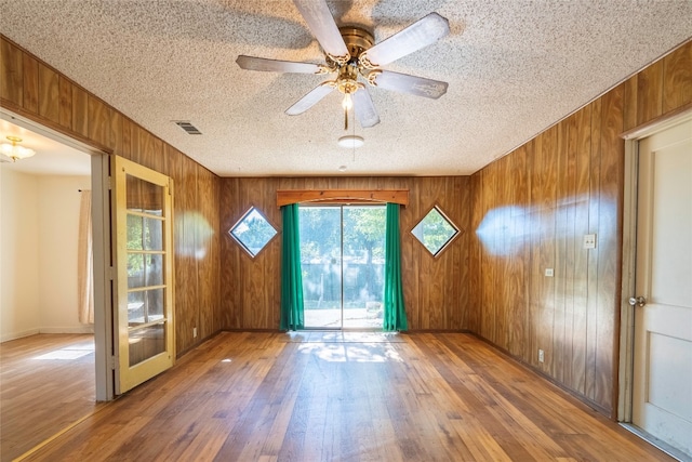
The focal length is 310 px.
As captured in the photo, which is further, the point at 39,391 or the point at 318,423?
the point at 39,391

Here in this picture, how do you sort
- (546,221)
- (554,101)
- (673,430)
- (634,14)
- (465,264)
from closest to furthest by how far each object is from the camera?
(634,14) < (673,430) < (554,101) < (546,221) < (465,264)

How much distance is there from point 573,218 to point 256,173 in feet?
13.2

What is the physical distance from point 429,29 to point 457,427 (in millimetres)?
2481

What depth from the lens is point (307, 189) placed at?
4.89m

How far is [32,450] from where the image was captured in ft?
6.41

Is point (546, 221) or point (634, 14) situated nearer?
point (634, 14)

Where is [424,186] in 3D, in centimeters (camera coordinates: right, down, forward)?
(126, -71, 495)

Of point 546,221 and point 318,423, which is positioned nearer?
point 318,423

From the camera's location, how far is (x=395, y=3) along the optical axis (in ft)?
4.84

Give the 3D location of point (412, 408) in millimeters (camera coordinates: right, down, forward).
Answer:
(536, 1428, 2482)

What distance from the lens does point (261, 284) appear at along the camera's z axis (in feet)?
16.2

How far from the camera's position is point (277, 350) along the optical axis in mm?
3969

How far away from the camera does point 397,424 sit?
225 cm

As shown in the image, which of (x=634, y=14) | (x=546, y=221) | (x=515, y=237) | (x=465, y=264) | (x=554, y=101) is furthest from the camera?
(x=465, y=264)

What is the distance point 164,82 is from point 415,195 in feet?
12.1

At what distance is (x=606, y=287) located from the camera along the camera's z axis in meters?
2.33

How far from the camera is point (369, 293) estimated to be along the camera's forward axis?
499 cm

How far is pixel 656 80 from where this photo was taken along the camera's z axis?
1.95 meters

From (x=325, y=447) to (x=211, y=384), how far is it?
4.88ft

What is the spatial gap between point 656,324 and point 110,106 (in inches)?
172

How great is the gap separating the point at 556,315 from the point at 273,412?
2.65 m

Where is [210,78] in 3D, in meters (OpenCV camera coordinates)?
(-0.93, -1.04, 2.10)
